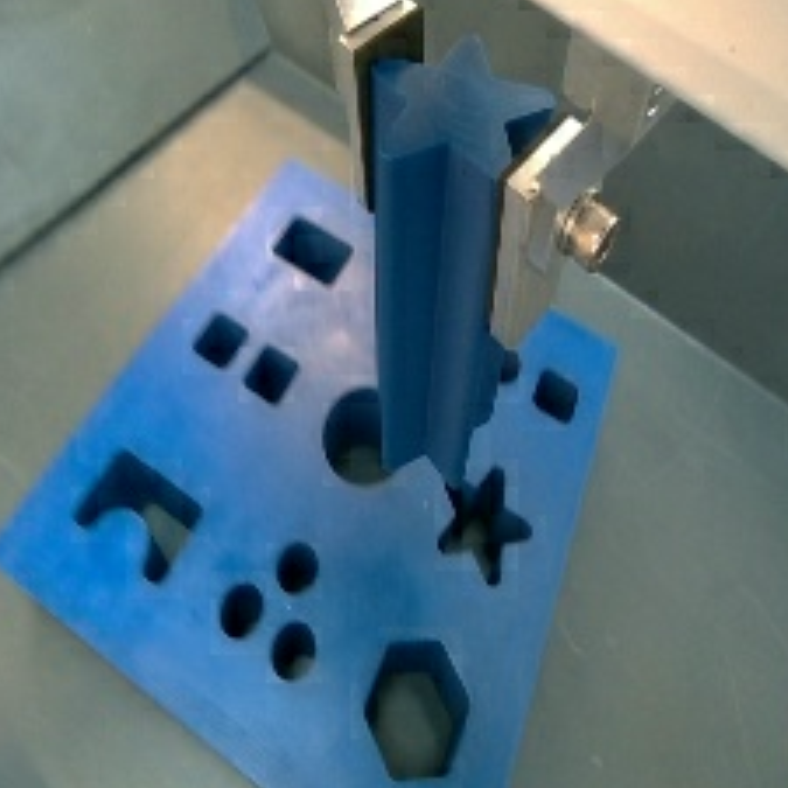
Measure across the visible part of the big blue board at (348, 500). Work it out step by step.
True span ≈ 22.6 cm
Endpoints: (144, 347), (541, 646)
Span in the image = √((541 − 144)² + (646 − 347)²) = 497 px
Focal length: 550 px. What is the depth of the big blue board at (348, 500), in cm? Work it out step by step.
Depth = focal length × true span ÷ span in the image = 550 × 22.6 ÷ 497 = 25.0 cm
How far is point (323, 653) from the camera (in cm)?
22.9
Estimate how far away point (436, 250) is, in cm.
13.2
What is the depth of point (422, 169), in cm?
11.7
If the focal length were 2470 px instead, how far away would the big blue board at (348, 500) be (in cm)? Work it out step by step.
Depth = focal length × true span ÷ span in the image = 2470 × 22.6 ÷ 497 = 112.3 cm
